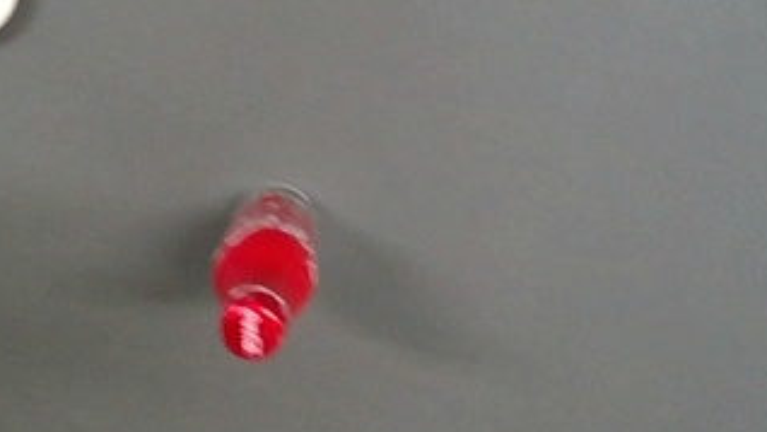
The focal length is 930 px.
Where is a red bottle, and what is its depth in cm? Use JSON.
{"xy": [264, 264], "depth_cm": 44.7}
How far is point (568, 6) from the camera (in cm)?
55.2
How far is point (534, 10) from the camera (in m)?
0.55
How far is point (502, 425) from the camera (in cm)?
61.5
